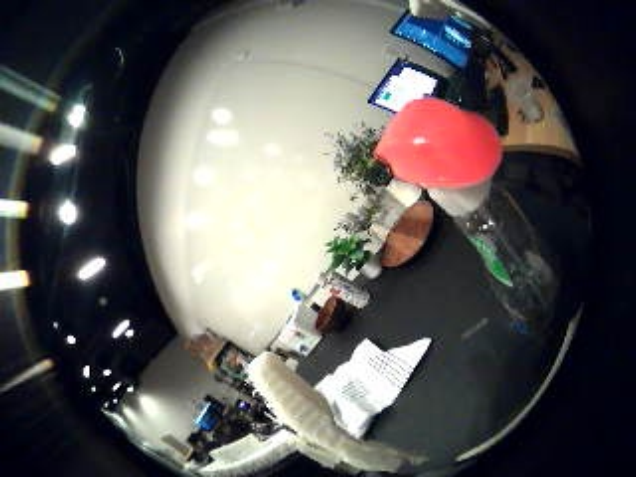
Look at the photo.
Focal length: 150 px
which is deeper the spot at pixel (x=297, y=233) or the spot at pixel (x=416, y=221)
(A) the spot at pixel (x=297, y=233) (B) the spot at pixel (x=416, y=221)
(A) the spot at pixel (x=297, y=233)
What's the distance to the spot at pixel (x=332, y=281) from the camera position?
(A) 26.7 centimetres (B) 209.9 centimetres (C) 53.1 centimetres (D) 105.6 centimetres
(C) 53.1 centimetres
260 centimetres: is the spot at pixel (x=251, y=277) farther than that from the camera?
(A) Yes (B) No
(B) No
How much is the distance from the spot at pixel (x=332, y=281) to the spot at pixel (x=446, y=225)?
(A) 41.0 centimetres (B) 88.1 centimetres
(A) 41.0 centimetres
